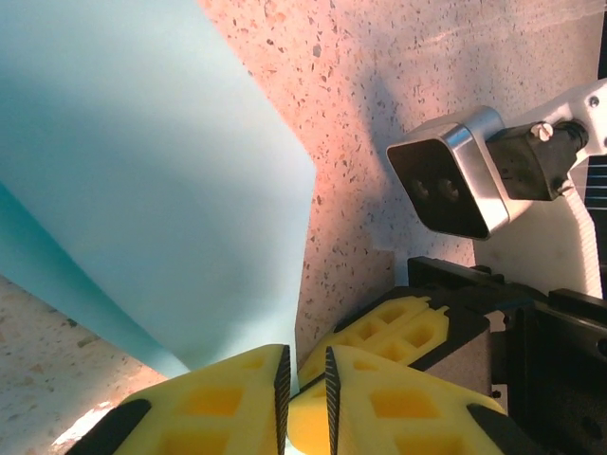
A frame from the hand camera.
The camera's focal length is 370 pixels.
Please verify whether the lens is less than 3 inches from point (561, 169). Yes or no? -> No.
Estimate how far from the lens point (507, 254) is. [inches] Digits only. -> 5.8
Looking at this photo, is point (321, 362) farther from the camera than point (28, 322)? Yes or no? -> Yes.
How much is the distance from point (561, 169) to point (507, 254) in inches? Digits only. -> 1.8
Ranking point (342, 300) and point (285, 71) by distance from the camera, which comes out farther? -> point (342, 300)
